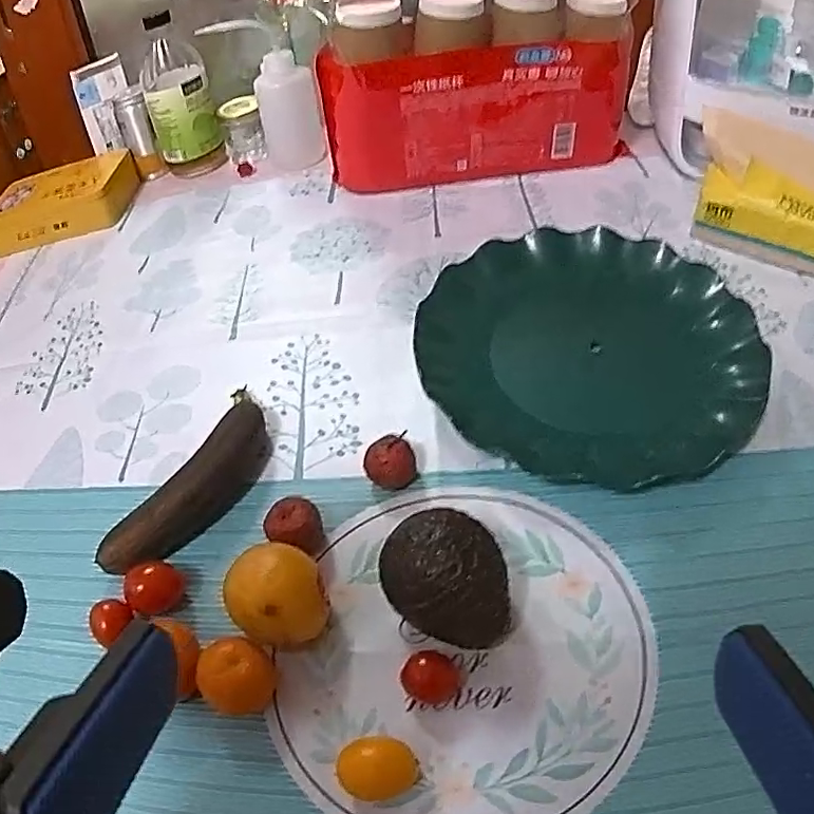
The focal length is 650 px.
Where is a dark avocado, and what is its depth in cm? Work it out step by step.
Pixel: (439, 560)
Endpoints: (437, 507), (450, 644)
Size in pixels = √((450 − 437)² + (644 − 507)²) = 138 px
Actual size ≈ 6.5 cm
Depth = focal length × actual size ÷ size in pixels = 650 × 6.5 ÷ 138 = 30.6 cm
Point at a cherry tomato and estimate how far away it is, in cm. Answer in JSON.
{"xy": [152, 583], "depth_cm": 31.6}
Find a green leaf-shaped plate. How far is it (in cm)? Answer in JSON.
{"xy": [591, 355], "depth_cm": 42.2}
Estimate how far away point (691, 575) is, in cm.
32.9
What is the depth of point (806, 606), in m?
0.310
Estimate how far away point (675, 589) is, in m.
0.325
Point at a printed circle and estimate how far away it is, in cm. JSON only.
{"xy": [545, 726], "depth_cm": 28.7}
